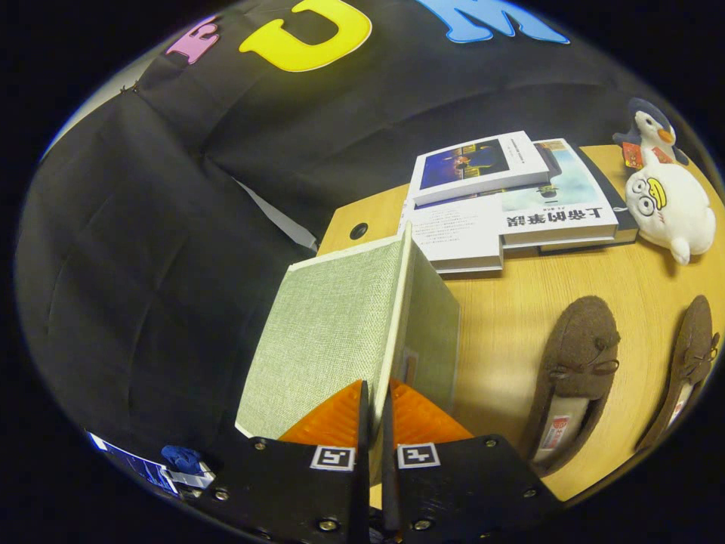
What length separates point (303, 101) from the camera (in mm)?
488

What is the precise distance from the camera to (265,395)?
19.5 cm

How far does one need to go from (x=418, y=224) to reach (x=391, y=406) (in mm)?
328

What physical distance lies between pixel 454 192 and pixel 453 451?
0.370 m

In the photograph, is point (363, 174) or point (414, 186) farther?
point (363, 174)

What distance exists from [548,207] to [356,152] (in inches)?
21.05

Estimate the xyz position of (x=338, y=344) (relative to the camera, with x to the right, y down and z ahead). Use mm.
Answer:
(-18, 63, 179)

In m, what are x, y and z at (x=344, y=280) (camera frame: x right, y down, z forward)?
(-0.016, 0.009, 0.217)

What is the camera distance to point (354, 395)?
11.8 centimetres

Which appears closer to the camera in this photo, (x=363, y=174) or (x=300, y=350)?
(x=300, y=350)

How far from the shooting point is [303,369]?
0.186 meters

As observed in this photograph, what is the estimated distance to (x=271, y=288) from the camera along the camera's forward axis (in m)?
0.880

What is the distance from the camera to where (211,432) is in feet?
1.928

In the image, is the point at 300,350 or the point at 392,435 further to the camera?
the point at 300,350

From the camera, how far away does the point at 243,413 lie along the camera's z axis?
198mm

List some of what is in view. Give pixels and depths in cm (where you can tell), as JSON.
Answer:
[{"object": "storage box lid", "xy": [328, 332], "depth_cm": 19.3}, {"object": "penguin", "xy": [650, 136]}, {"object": "wooden table", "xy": [513, 325], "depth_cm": 26.6}]

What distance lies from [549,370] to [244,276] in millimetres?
879

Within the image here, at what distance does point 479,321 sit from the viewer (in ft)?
0.981
